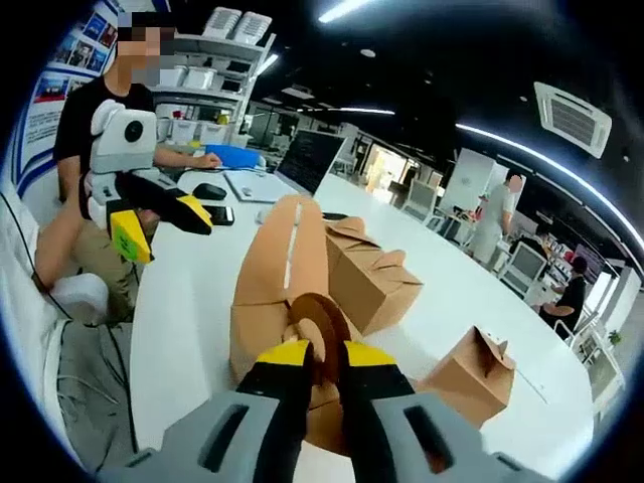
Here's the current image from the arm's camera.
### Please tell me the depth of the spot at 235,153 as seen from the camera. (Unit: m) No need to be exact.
0.97 metres

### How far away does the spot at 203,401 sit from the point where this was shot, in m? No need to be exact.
0.12 metres

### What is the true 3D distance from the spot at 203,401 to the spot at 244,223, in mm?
381 millimetres

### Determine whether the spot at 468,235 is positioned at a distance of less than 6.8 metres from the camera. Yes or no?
yes

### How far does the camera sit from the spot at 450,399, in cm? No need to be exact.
15 centimetres

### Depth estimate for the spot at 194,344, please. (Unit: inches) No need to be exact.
7 inches

